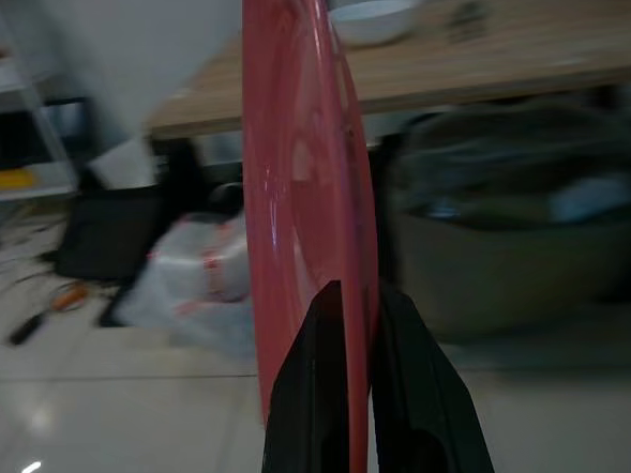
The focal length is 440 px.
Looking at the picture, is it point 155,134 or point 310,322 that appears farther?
point 155,134

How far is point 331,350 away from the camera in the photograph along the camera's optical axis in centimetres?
7.4

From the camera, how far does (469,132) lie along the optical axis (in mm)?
904

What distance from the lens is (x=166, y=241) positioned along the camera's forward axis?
1111mm

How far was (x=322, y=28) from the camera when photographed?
0.250 ft

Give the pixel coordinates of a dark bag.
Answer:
(521, 226)

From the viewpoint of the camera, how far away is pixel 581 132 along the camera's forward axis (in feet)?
2.775

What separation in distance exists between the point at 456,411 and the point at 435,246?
2.664ft

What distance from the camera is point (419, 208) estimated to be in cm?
85.3

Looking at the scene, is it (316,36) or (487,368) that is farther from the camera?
(487,368)

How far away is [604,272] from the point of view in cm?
82.1

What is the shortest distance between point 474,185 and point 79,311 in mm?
1125

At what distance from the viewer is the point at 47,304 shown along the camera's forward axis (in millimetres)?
1305

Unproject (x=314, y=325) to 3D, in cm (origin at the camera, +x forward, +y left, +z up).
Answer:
(7.8, 0.0, -1.6)

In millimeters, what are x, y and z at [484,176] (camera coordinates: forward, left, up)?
(827, -320, 115)

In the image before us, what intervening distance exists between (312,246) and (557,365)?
0.916 metres

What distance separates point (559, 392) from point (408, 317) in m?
0.941

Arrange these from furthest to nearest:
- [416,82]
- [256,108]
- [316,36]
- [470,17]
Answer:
[470,17] → [416,82] → [256,108] → [316,36]
